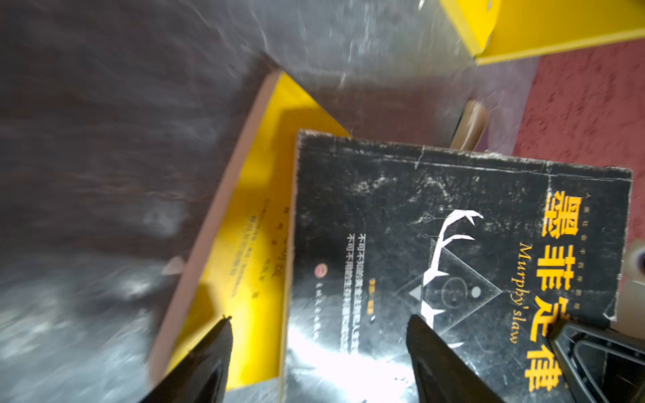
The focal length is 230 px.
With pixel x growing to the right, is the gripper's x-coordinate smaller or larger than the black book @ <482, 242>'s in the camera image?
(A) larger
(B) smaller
B
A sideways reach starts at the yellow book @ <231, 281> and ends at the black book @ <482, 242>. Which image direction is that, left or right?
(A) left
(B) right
B
